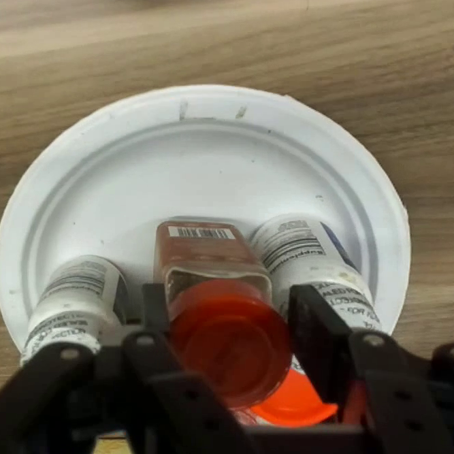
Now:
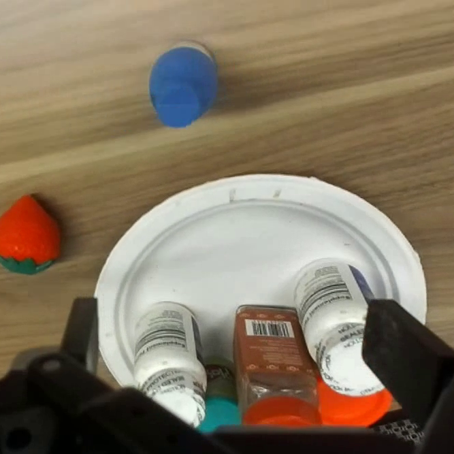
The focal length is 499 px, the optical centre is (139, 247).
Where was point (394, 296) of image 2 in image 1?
[371, 269]
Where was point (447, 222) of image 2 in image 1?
[441, 177]
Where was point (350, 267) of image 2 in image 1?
[323, 226]
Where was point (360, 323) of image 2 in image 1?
[336, 283]
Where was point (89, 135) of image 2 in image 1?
[2, 18]
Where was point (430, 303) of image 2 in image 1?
[411, 281]
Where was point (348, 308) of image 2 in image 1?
[320, 264]
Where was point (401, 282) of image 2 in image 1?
[382, 250]
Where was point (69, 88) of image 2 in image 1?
out of view
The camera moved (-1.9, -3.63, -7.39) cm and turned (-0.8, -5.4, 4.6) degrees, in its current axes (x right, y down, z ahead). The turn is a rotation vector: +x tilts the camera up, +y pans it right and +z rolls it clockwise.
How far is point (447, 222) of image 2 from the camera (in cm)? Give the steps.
Match in image 1: (441, 177)
Lens distortion: small
With the camera's turn undone = (441, 177) rotated by (0.8, 5.4, -4.6) degrees = (503, 137)
Parallax in y = 137 - 222 = -85 px
Pixels from centre = 137 - 247 = -110 px
Depth = (focal length · move down - pixels from centre · move ahead) / parallax = (499 · (-3.63) - (-110) · (-7.39)) / (-85) = (-1811.37 - 812.9) / (-85) = -2624.27 / (-85) = 30.9 cm
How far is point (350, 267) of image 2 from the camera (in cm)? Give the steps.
Match in image 1: (323, 226)
Lens distortion: small
With the camera's turn undone = (323, 226) rotated by (0.8, 5.4, -4.6) degrees = (376, 201)
Parallax in y = 201 - 267 = -66 px
Pixels from centre = 201 - 247 = -46 px
Depth = (focal length · move down - pixels from centre · move ahead) / parallax = (499 · (-3.63) - (-46) · (-7.39)) / (-66) = (-1811.37 - 339.94) / (-66) = -2151.31 / (-66) = 32.6 cm
